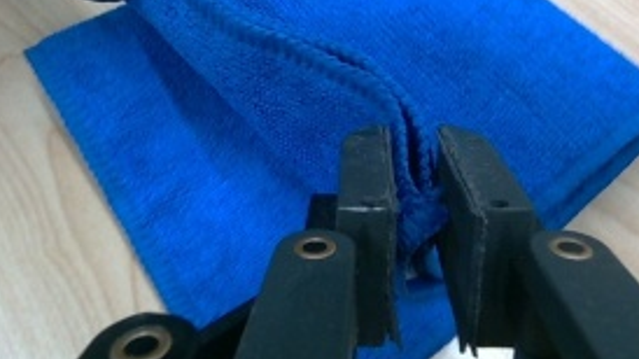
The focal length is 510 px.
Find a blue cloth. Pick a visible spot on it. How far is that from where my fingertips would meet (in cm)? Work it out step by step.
Where the fingertips would meet: pixel (407, 164), depth: about 11.2 cm
Blue cloth: pixel (322, 19), depth: about 16.6 cm
Ahead = object depth - fingertip depth = 16.6 - 11.2 = 5.4 cm
Right of the fingertips: about -2.3 cm
Down from the fingertips: about -4.4 cm
Straight-line distance = sqrt(ahead^2 + right^2 + down^2) = sqrt(5.4^2 + (-2.3)^2 + (-4.4)^2) = 7.3 cm
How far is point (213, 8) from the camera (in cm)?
11.6
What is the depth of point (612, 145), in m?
0.124
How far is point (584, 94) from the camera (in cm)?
13.3
